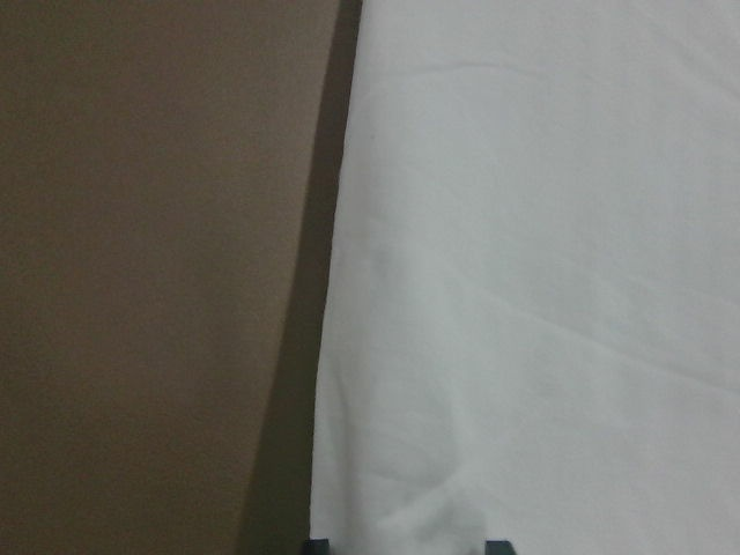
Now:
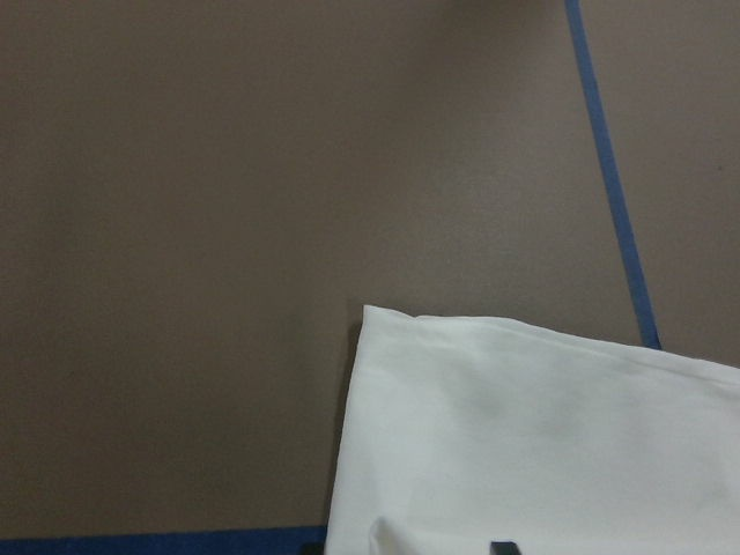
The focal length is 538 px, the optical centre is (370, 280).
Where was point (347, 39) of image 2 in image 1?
out of view
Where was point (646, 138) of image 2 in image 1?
out of view
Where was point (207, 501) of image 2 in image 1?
out of view
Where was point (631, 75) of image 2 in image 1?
out of view
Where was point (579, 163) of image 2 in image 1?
out of view
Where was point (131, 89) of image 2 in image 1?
out of view
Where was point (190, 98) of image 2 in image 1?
out of view
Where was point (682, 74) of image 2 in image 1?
out of view
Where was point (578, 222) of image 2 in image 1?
out of view
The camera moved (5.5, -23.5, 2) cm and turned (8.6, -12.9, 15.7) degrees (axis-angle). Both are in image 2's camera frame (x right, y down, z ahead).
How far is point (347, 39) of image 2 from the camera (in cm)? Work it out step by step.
Match in image 1: out of view, so can't triangulate
Estimated depth: about 31.0 cm
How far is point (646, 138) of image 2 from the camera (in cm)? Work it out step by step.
Match in image 1: out of view, so can't triangulate
Estimated depth: about 31.7 cm
